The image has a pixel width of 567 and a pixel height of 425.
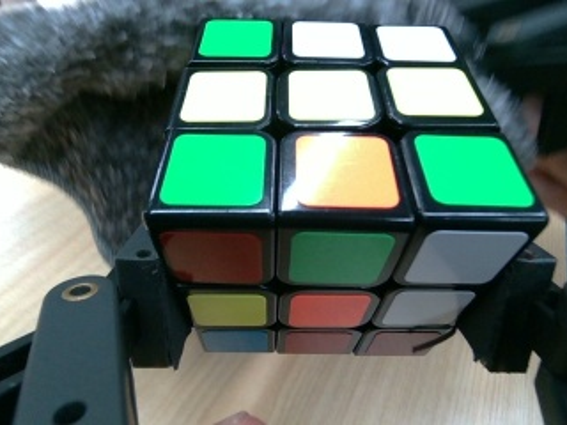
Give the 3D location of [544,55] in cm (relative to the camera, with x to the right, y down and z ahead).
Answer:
(7.4, -4.4, 10.9)

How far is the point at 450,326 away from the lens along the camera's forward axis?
0.309ft

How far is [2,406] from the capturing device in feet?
0.197

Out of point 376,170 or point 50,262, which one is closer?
point 376,170

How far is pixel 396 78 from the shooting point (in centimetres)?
8.2

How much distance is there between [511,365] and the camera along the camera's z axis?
0.268ft

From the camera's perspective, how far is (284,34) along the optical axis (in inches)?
3.57

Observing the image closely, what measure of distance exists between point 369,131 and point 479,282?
3.7cm

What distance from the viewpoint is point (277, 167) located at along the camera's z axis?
7.0 centimetres

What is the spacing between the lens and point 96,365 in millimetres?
54

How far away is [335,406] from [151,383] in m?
0.077

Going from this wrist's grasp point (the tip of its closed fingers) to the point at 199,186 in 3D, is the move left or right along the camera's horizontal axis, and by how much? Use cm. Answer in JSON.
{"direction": "left", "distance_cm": 2.1}

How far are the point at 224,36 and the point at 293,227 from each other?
0.052m

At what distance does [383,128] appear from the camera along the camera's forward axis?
7.8 cm

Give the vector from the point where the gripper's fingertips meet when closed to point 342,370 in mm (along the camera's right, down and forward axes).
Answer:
(20, 64, 60)

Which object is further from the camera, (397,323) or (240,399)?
(240,399)

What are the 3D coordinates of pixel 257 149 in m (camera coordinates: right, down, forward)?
(-0.005, -0.012, 0.071)

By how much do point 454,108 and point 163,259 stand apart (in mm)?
64

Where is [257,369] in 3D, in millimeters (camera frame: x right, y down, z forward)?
(-11, 69, 168)

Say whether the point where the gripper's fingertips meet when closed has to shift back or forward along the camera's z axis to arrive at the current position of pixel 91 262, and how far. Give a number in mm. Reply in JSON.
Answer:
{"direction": "forward", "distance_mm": 80}

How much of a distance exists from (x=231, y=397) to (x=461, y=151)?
0.134 m

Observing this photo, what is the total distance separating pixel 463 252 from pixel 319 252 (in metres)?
0.025

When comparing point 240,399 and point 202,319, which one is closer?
point 202,319

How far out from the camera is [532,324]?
7.7cm

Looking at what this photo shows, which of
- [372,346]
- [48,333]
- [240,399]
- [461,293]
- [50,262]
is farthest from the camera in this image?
[50,262]

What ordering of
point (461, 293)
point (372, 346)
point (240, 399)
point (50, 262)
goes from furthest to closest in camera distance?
point (50, 262) > point (240, 399) > point (372, 346) > point (461, 293)

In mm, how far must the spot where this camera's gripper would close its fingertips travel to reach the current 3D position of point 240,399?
85
